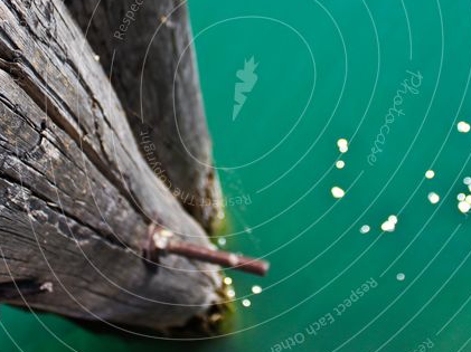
In terms of distance from the camera, does the spot at (440, 119) exceed the rusty nail at (198, 253)? Answer in JSON.
Answer: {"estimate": true}
Give an estimate of the distance between the rusty nail at (198, 253) and the spot at (235, 27). Measure in metres. Answer in JSON.
Answer: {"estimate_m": 0.44}
depth of the spot at (355, 58)
Measure in metres. Answer in JSON.
Answer: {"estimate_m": 1.24}
Could you tell me how far apart the spot at (440, 119) and the spot at (320, 313) really are (metres)? Answer in JSON.
Answer: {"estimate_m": 0.33}
Is the spot at (235, 27) nearer than 0.65 m to the camera or not? Answer in JSON.
Answer: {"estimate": false}
Estimate the distance between the camera and the spot at (320, 313). Measure in metres. Answer in JSON.
Answer: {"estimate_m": 1.20}
